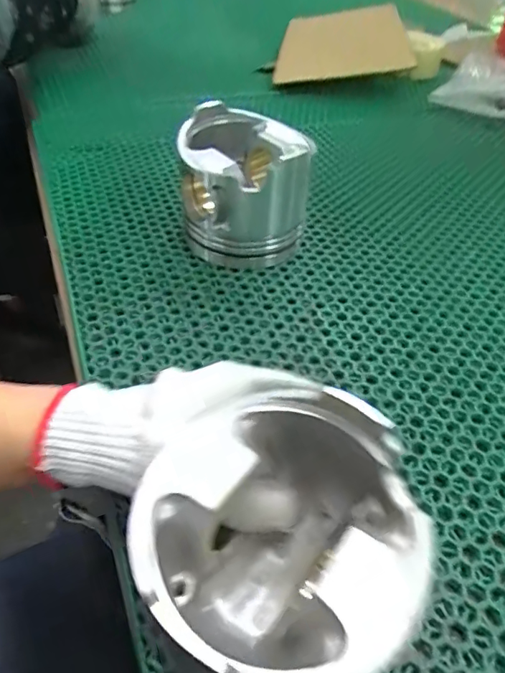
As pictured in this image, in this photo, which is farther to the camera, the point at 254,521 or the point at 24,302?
the point at 24,302

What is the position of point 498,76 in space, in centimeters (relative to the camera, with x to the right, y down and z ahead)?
(33.7, -35.5, 67.2)

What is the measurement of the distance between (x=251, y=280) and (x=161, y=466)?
0.245 metres

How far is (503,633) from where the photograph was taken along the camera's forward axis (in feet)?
0.803

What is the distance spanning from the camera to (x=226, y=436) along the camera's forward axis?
0.214 m

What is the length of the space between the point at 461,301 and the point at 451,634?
26.3 cm

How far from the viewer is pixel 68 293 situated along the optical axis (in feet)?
1.338

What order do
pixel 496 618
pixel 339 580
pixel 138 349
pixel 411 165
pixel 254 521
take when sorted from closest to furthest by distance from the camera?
1. pixel 339 580
2. pixel 254 521
3. pixel 496 618
4. pixel 138 349
5. pixel 411 165

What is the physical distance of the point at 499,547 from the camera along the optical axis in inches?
10.84

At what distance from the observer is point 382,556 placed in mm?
187

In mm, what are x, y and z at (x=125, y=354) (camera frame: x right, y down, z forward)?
(-92, 13, 358)

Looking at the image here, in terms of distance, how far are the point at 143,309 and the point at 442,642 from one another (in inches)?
11.47

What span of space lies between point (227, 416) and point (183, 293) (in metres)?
0.209

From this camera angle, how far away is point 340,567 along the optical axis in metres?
0.182

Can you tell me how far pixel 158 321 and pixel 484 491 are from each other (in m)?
0.254

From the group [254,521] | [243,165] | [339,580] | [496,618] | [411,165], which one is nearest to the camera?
[339,580]

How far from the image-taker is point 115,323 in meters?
0.377

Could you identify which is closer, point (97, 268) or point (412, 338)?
point (412, 338)

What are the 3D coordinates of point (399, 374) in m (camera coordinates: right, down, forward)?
(0.108, 0.027, 0.359)

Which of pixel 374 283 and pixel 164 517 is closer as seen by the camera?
pixel 164 517

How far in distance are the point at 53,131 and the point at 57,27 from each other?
5.99 inches

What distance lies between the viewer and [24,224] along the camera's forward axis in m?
0.739

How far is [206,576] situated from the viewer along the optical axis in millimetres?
219
